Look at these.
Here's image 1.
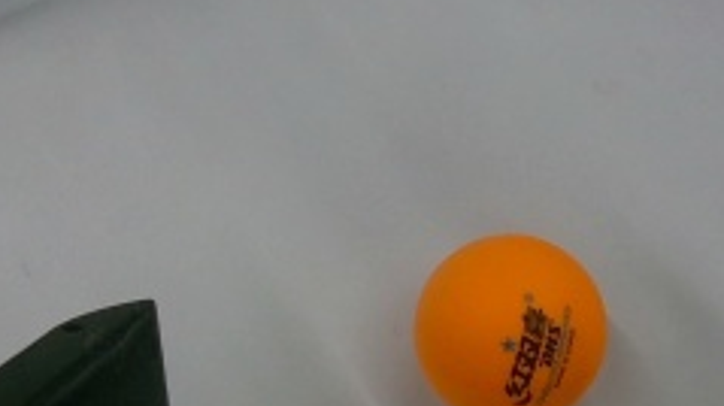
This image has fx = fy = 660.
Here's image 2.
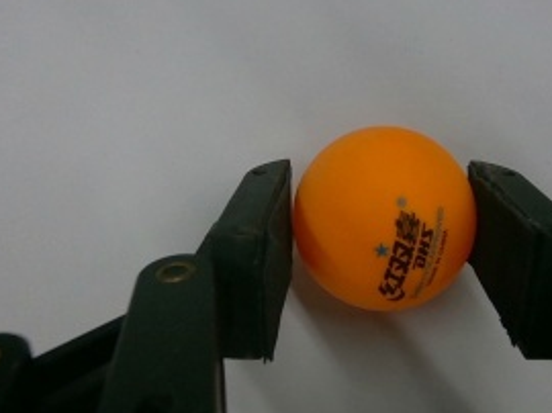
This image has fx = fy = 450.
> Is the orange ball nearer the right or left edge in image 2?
right
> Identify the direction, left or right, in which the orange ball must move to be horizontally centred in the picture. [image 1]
left
